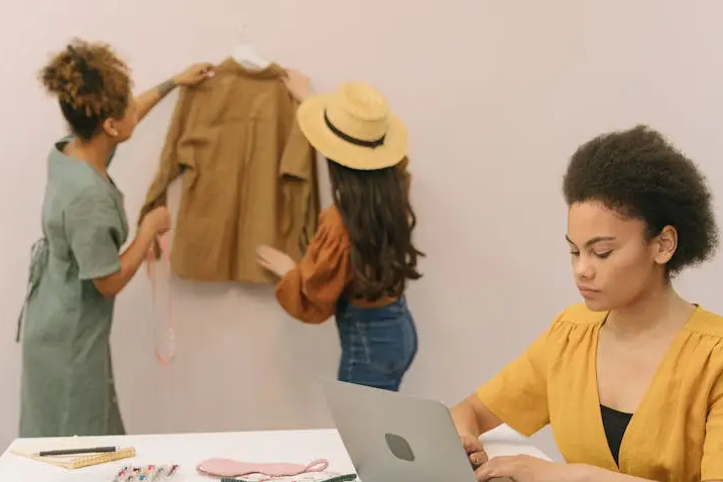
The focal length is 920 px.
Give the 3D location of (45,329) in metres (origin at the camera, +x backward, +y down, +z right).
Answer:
(-2.27, 0.22, -0.78)

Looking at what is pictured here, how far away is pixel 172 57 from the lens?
2625 mm

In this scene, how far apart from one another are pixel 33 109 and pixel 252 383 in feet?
3.30

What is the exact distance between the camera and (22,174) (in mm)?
2608

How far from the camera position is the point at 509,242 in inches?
111

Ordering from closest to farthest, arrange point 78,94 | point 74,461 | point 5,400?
point 74,461
point 78,94
point 5,400

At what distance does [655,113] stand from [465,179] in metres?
0.63

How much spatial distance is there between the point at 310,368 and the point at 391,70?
0.92m

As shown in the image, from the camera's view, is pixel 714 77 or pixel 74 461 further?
pixel 714 77

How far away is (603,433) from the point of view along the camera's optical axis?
151 cm

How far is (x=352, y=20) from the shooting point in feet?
8.79

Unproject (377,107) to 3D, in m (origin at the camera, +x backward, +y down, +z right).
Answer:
(-2.38, -0.35, 0.04)

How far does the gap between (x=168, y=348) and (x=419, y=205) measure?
852 mm

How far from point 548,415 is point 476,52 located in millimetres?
1339

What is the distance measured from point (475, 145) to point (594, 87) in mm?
407

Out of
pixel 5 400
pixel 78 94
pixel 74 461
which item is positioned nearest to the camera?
pixel 74 461

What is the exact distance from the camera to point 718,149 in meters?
2.83

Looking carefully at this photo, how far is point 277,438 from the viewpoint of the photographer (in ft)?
5.84

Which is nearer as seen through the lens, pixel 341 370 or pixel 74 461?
pixel 74 461

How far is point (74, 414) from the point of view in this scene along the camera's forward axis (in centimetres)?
230

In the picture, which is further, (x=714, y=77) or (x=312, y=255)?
(x=714, y=77)

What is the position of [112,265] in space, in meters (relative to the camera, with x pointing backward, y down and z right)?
(-2.23, 0.06, -0.60)

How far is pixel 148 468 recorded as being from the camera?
1545 millimetres
